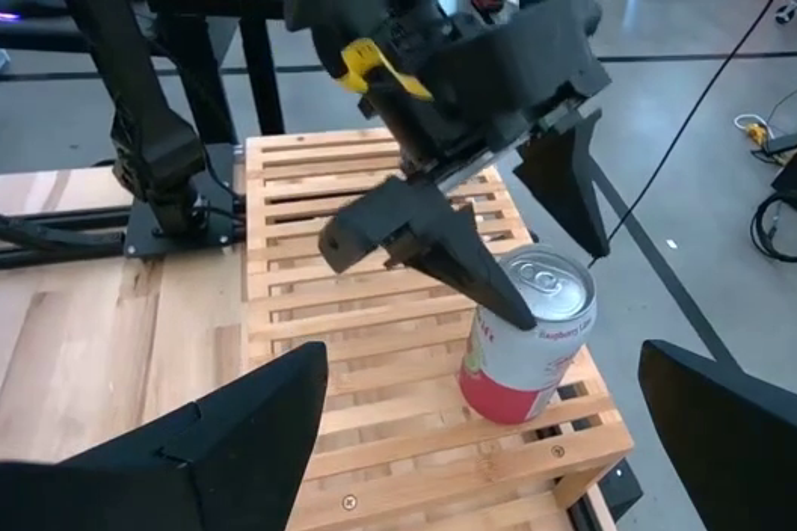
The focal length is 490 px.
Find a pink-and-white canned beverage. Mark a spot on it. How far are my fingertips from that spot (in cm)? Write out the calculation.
Where the fingertips would meet: at (490, 356), depth ≈ 10.9 cm
Pink-and-white canned beverage: at (515, 370), depth ≈ 28.7 cm
Ahead = object depth − fingertip depth = 28.7 − 10.9 = 17.8 cm
Right of the fingertips ≈ 3.2 cm
Down from the fingertips ≈ 3.9 cm
Straight-line distance = √(ahead² + right² + down²) = √(17.8² + 3.2² + 3.9²) = 18.5 cm
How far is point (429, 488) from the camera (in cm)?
30.8
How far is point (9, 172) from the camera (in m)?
1.815
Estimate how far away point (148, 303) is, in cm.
56.9
